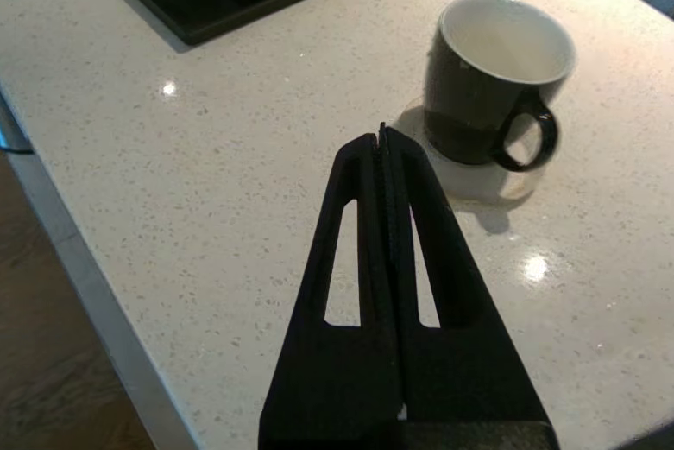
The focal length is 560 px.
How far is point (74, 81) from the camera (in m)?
0.420
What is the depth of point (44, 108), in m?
0.401
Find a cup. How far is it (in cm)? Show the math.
Pixel: (501, 58)
Endpoints: (479, 164), (514, 0)
Size in the image = √((514 - 479)² + (164 - 0)²) = 168 px
Actual size ≈ 11.7 cm
Depth = focal length × actual size / size in the image = 560 × 11.7 / 168 = 39.0 cm
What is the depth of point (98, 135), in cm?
39.4
